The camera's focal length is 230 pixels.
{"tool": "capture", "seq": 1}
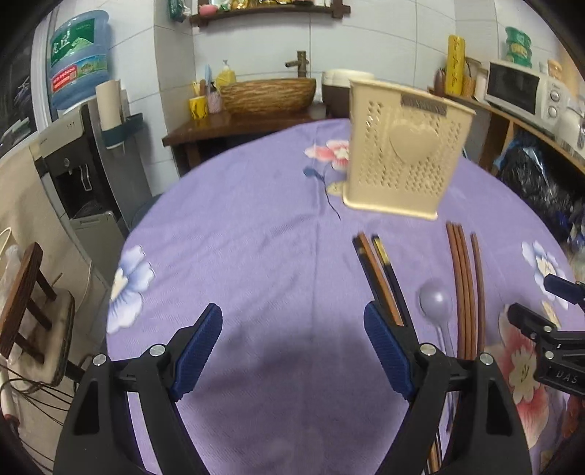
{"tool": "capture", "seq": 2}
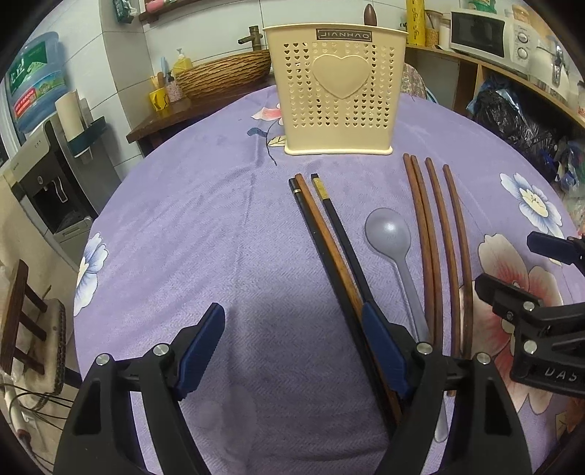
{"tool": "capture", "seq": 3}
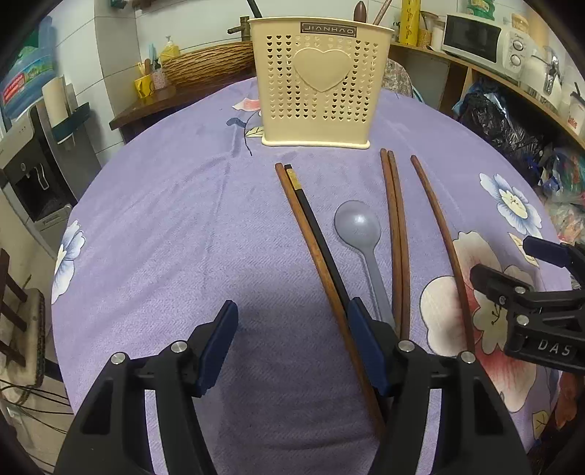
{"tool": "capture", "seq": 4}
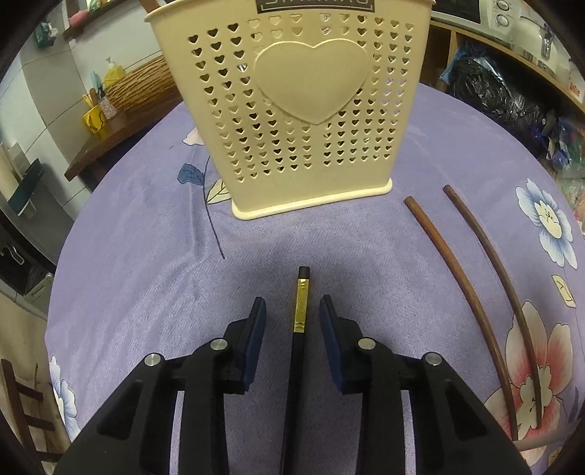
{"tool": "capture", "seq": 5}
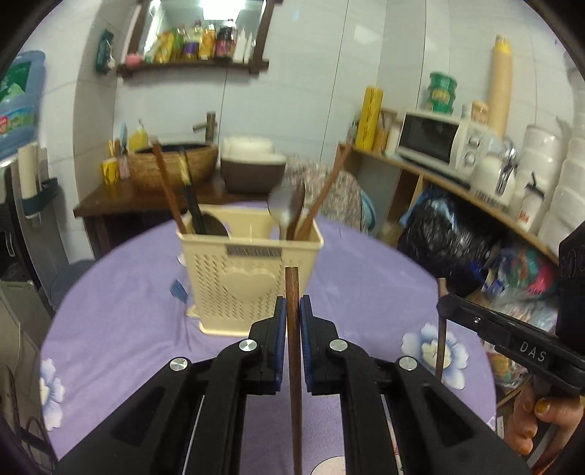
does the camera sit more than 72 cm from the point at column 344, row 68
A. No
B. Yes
B
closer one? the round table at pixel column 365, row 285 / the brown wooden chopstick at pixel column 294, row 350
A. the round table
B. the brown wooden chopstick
B
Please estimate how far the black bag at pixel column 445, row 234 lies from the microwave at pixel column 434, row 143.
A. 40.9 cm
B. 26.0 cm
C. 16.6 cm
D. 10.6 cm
A
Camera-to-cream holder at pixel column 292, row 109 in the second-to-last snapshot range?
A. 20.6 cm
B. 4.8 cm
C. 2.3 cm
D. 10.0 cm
D
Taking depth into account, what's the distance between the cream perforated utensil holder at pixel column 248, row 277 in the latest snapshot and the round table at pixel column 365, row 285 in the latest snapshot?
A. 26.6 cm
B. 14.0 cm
A
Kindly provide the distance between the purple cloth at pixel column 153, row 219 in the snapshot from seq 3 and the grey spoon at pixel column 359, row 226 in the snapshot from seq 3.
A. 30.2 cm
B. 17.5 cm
B
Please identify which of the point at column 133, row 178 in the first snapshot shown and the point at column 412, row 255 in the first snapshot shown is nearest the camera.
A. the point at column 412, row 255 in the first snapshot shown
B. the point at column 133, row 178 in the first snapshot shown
A
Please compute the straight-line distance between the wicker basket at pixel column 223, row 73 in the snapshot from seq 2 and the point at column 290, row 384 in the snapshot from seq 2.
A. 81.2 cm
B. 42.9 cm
A
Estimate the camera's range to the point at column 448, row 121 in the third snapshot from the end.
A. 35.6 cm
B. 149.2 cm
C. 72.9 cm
A
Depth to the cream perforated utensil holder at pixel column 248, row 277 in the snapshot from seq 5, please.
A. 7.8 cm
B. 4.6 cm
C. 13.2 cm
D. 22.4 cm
D
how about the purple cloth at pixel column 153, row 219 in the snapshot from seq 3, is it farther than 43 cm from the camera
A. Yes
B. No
B
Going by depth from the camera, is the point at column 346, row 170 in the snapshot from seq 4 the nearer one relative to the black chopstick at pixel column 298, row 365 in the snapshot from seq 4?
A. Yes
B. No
B
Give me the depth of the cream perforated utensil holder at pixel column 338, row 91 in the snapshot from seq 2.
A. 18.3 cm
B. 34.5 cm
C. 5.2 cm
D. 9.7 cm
A
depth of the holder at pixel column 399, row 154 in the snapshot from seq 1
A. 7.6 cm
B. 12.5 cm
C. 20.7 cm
C
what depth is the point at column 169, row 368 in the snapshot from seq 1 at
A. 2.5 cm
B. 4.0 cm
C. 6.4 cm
C
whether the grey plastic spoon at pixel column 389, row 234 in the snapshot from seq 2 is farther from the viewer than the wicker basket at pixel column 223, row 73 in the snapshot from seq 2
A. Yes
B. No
B
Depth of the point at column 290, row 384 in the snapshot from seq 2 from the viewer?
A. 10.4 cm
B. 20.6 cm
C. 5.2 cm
A
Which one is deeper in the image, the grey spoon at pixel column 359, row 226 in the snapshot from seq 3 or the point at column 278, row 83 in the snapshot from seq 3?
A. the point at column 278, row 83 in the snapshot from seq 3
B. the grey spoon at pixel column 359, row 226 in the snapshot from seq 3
A
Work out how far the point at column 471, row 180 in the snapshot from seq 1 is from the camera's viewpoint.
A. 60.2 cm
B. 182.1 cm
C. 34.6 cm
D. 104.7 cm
C
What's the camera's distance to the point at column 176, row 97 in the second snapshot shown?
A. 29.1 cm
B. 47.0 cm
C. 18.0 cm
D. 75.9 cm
D
